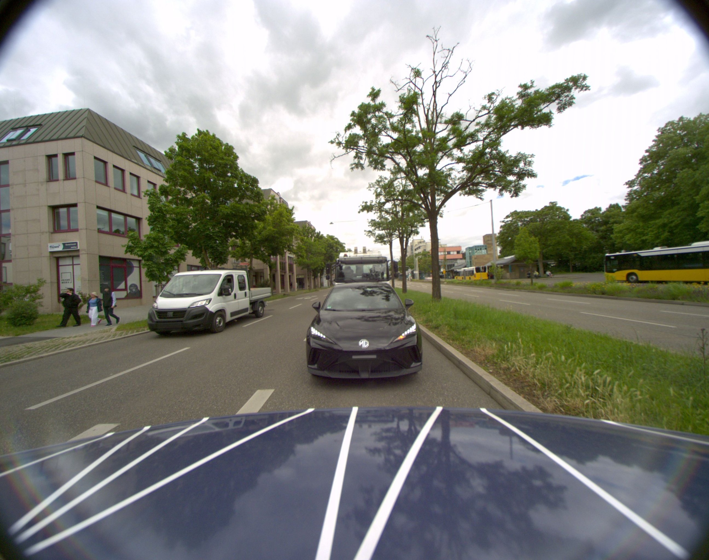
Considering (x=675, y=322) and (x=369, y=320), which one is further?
(x=675, y=322)

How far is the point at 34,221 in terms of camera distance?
16022 mm

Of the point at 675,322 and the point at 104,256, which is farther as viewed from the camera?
the point at 104,256

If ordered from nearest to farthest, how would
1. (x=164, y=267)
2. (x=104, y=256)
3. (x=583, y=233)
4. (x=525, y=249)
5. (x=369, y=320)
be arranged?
1. (x=369, y=320)
2. (x=164, y=267)
3. (x=104, y=256)
4. (x=525, y=249)
5. (x=583, y=233)

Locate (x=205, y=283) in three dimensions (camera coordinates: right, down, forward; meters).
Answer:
(-6.39, 0.05, 10.56)

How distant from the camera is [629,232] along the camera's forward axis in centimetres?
2519

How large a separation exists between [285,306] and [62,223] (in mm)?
17725

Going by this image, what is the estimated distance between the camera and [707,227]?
18.5m

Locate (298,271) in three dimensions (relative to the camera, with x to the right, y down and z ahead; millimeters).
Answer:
(-12189, -2427, 52893)

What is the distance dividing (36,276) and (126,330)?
13176 millimetres

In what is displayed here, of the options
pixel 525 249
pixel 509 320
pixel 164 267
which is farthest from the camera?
pixel 525 249

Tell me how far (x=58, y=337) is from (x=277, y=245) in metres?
17.1

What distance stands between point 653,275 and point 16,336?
39.9 metres

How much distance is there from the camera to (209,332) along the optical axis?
8.91 meters

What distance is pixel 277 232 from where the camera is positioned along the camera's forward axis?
23.0 m

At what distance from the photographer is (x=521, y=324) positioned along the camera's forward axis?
673cm

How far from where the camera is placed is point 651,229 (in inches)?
923

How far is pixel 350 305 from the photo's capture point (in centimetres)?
582

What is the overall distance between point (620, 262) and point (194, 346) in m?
33.9

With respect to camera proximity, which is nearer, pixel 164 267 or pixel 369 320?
pixel 369 320

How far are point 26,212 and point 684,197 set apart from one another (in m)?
50.3

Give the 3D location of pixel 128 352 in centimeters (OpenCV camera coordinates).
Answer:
(-602, 184, 661)

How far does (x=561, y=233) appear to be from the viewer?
128 feet
